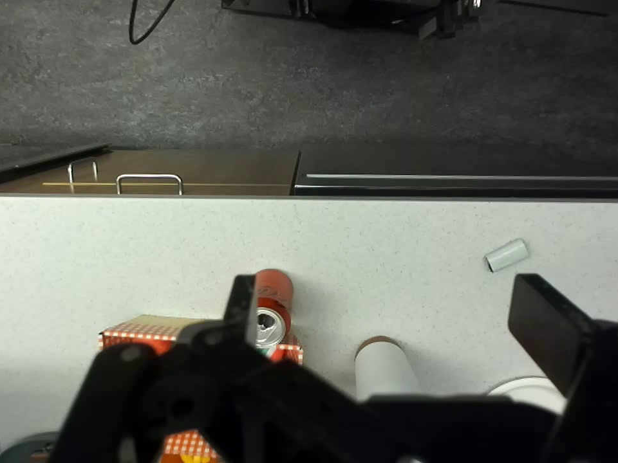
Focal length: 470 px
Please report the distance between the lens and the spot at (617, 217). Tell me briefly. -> 593 mm or so.
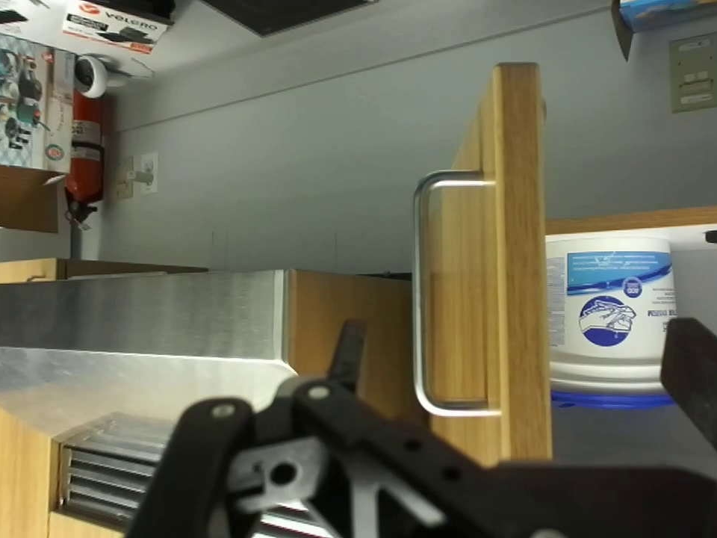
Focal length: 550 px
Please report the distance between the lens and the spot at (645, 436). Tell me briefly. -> 844 mm or so.
